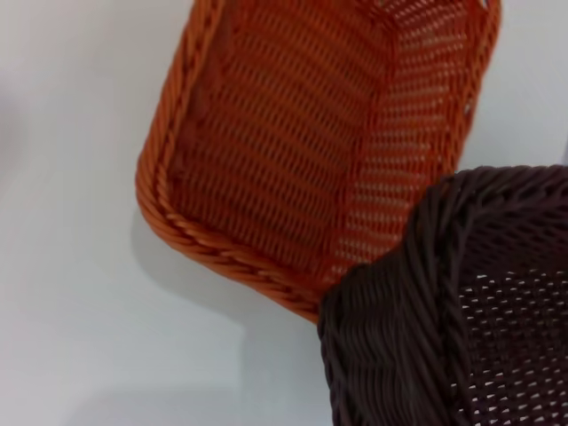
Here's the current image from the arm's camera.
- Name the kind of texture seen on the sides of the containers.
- Woven, wicker-like texture
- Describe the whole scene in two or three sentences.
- Two empty-looking woven baskets are seen from above on a plain whitish surface. One is orange and sits toward the top, while the other is a dark brown or black one at the lower right, overlapping it in the view.
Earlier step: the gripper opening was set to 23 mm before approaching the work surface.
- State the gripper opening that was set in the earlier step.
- 23 mm
- Which one is closer to the lens, the spot at pixel (432, 40) or the spot at pixel (236, 329), in this image?
- the spot at pixel (236, 329)
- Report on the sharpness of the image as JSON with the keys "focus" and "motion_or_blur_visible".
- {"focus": "soft", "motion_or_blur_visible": true}
